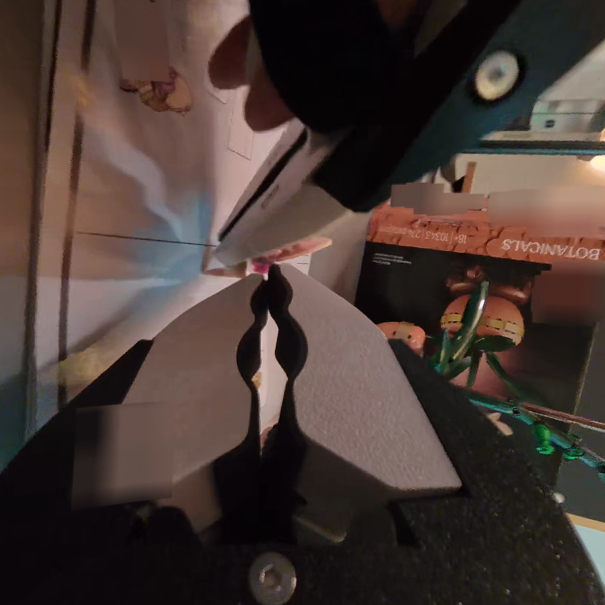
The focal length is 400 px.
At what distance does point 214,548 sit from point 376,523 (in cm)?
2.4

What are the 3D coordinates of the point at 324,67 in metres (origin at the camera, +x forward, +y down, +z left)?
(0.077, -0.045, -0.004)

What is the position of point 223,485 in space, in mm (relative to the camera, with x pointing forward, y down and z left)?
(69, 32, 14)

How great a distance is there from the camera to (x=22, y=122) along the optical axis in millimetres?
76

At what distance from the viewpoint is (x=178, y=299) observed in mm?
133

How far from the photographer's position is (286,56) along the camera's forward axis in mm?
77

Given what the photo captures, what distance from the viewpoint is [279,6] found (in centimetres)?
7.2

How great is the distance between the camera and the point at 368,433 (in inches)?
2.89

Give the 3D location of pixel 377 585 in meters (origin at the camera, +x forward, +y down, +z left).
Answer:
(0.049, 0.035, -0.009)

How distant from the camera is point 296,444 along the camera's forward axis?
7.1cm

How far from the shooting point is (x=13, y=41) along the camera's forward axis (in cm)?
7.2

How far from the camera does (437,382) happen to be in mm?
86

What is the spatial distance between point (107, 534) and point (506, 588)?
55 mm

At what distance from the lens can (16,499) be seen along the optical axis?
5.8cm

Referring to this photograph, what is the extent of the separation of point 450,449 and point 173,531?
0.05 m
